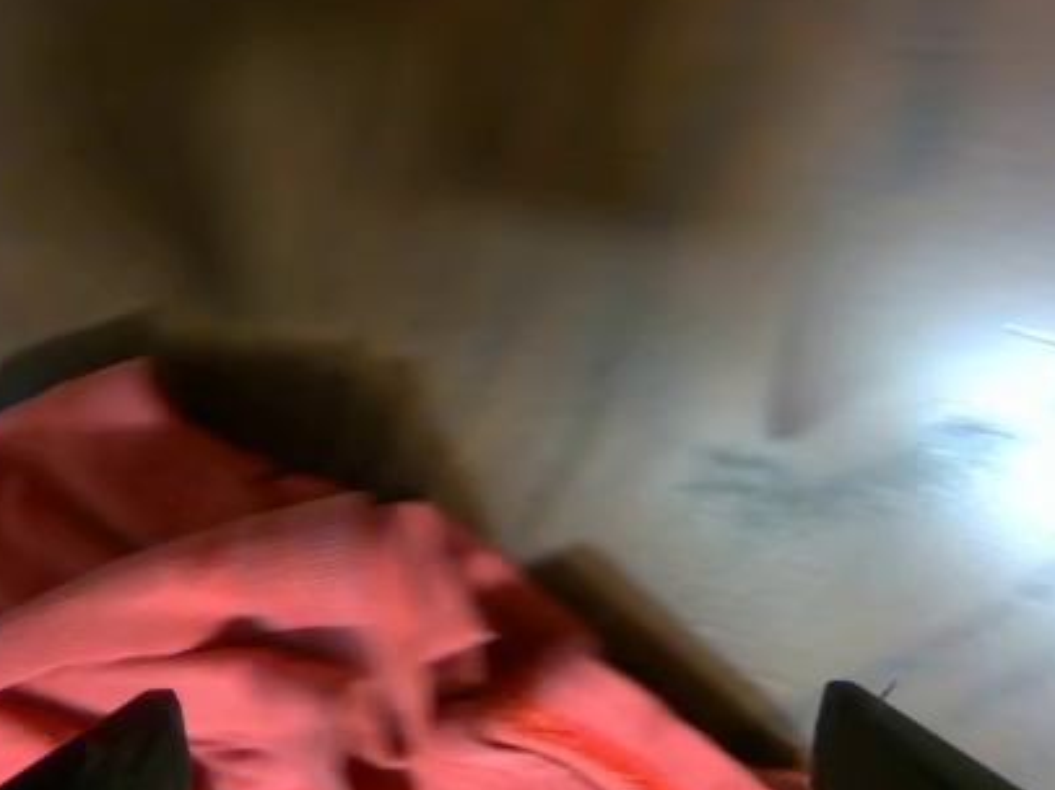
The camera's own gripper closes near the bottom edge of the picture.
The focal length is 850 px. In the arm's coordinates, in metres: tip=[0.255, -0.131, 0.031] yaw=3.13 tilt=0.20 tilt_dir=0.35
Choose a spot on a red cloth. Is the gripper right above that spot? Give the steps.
Red cloth: pixel (445, 773)
Going straight down, the gripper lands at: (548, 531)
Gap right in the image ≈ -0.014 m
Gap up in the image ≈ -0.039 m
Image right, in the arm's axes = (cos(yaw), sin(yaw)) = (cos(3.13), sin(3.13)) = (-1.000, 0.012)
Image up, in the arm's axes = (-sin(yaw), cos(yaw)) = (-0.012, -1.000)
Move = gap right × image right + gap up × image up = -0.014 × (-1.000, 0.012) + (-0.039) × (-0.012, -1.000) = (0.014, 0.039) m
Goal = tip + move = (0.255, -0.131) + (0.014, 0.039) = (0.269, -0.092) m
Length of the move = √(0.014² + 0.039²) = 0.041 m
Lined up (within 0.02 m)? 0.041 ≥ 0.02, so no
